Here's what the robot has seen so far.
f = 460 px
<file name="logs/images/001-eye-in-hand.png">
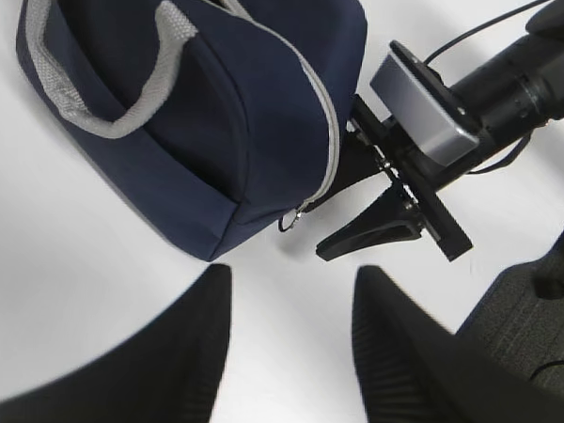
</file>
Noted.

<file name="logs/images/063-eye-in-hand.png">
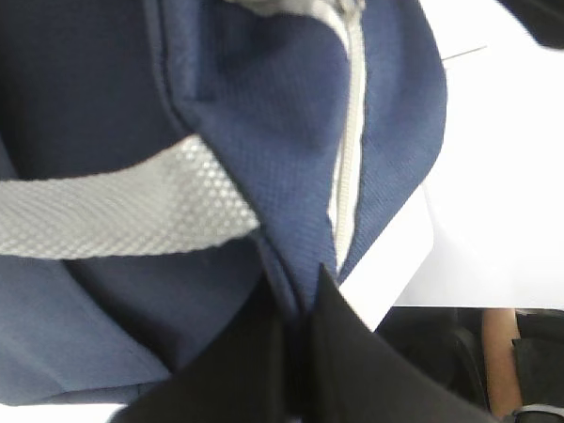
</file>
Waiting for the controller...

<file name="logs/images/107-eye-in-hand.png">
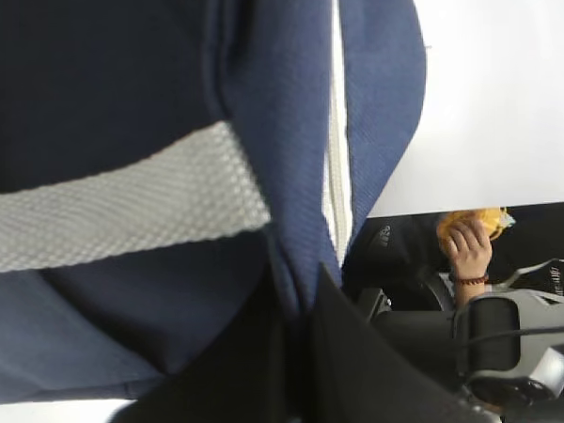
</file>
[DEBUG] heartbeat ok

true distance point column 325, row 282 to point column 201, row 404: 5.0 cm
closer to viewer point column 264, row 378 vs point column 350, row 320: point column 264, row 378
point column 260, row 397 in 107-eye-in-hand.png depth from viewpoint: 6.3 cm
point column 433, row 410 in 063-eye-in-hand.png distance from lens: 6.1 cm
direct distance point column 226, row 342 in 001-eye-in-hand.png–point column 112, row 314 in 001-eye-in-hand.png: 22.4 cm
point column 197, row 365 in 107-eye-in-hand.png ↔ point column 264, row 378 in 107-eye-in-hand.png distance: 1.1 cm
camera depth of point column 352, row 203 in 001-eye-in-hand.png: 37.9 cm
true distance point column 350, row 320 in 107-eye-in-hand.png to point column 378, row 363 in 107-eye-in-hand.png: 1.5 cm
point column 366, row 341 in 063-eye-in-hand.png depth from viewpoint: 8.2 cm
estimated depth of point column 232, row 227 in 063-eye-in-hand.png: 8.9 cm
